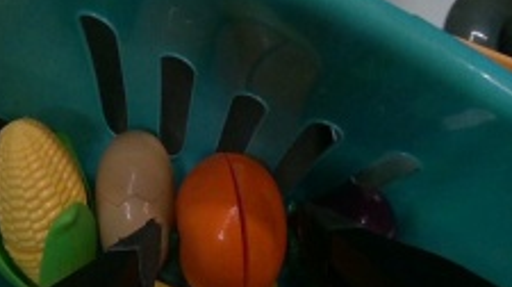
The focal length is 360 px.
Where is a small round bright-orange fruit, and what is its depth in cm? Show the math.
Position in the image: (230, 210)
Opposite edges: (180, 233), (284, 224)
Apparent span = sqrt((284 - 180)**2 + (233 - 224)**2) = 104 px
Real span ~ 4.9 cm
Depth = focal length * real span / apparent span = 360 * 4.9 / 104 = 17.0 cm
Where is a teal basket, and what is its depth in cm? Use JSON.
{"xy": [94, 10], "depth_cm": 12.6}
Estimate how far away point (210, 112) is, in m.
0.163
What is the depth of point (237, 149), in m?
0.183
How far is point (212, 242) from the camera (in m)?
0.158
